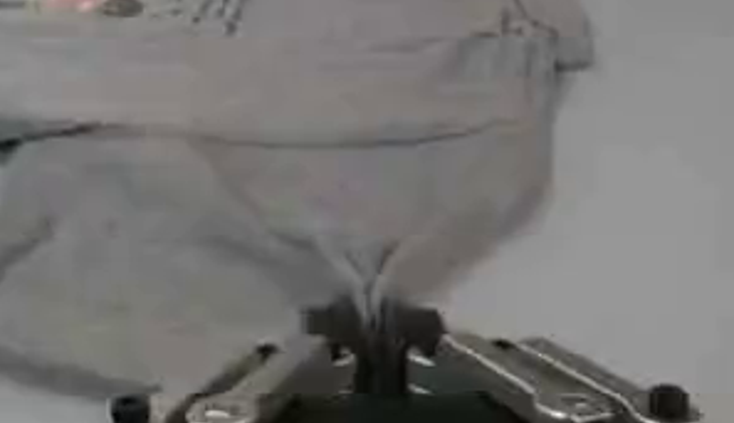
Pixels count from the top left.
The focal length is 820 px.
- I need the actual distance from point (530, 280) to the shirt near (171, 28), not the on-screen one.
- Looks like 0.243 metres.
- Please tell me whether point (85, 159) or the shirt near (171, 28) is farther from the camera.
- The shirt near (171, 28) is deeper.
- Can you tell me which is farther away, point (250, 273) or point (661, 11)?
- point (661, 11)
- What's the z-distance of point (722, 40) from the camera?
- Estimated at 0.423 metres.
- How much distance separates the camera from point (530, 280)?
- 0.254 metres.
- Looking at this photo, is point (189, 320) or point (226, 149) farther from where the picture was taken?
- Farther: point (226, 149)
